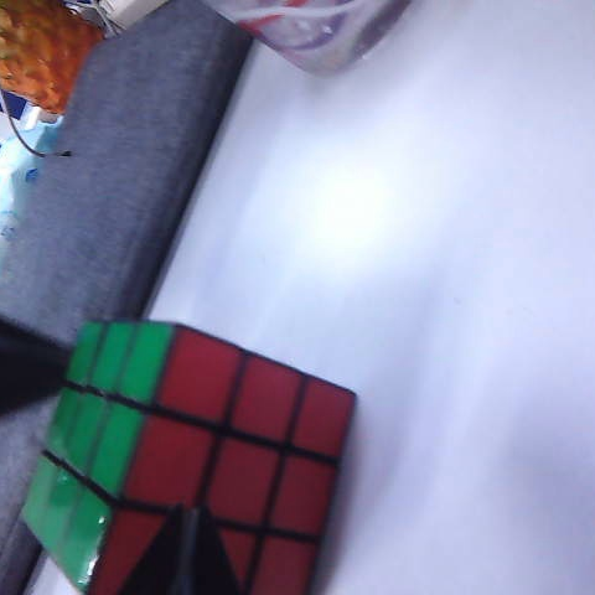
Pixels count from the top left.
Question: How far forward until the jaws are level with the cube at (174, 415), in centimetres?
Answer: 2.5 centimetres

